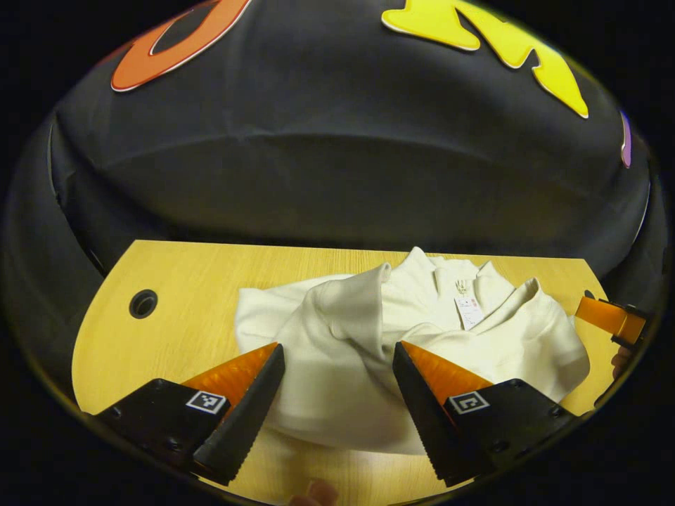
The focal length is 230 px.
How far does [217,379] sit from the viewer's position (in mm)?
83

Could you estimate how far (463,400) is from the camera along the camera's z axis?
0.059m

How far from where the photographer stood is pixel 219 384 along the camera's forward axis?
79 mm

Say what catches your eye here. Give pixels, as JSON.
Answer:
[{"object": "bunched garment", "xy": [352, 358]}]

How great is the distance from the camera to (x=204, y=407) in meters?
0.052
